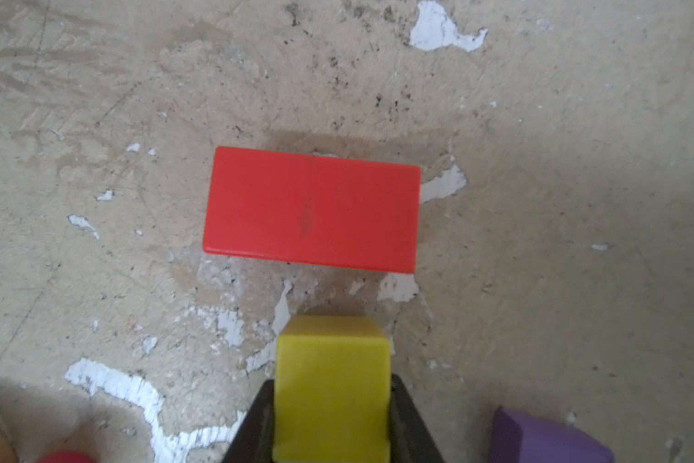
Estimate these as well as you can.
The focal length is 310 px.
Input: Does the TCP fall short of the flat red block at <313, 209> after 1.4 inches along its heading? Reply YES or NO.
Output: NO.
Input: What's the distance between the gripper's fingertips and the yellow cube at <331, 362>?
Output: Around 2.0 centimeters.
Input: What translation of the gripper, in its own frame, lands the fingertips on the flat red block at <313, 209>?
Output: 0.2 centimeters to the left, 5.1 centimeters up and 1.8 centimeters forward.
